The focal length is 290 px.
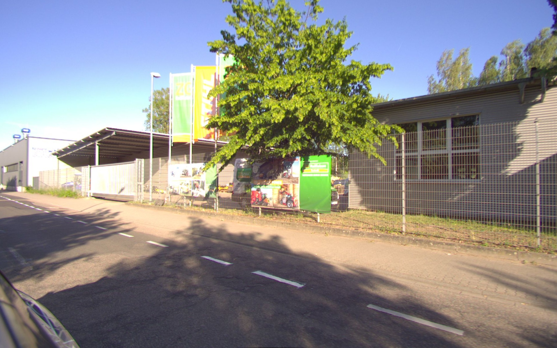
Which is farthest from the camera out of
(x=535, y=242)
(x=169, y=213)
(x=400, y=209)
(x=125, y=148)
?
(x=125, y=148)

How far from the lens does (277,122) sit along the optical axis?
821 centimetres

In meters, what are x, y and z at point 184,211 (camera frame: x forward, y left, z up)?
(13.47, 4.17, -1.74)

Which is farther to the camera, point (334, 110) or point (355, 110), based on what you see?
point (355, 110)

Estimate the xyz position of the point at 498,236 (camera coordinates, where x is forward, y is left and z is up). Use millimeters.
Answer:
(6999, -5420, -1501)

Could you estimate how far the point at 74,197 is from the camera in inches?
962

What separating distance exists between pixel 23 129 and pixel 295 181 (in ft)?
179

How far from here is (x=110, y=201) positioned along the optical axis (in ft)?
71.8

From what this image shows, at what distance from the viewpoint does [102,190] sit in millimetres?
22002

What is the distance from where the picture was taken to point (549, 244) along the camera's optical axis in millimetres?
6263

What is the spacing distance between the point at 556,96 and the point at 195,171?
13.1 metres

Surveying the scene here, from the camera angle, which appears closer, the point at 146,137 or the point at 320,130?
the point at 320,130

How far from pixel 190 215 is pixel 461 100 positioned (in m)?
11.3

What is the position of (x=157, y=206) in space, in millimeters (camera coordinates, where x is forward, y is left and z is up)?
(14975, 6045, -1690)

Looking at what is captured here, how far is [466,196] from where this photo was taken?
10.1 m

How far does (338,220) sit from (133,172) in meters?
14.2

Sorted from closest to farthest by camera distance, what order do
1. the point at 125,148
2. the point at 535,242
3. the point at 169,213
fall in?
the point at 535,242 → the point at 169,213 → the point at 125,148

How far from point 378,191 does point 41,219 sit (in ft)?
46.8

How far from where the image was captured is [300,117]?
696 cm

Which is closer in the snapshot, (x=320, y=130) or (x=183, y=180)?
(x=320, y=130)

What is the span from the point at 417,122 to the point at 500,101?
2.60 meters

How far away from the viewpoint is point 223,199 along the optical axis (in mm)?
11890

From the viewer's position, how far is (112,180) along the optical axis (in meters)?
20.7
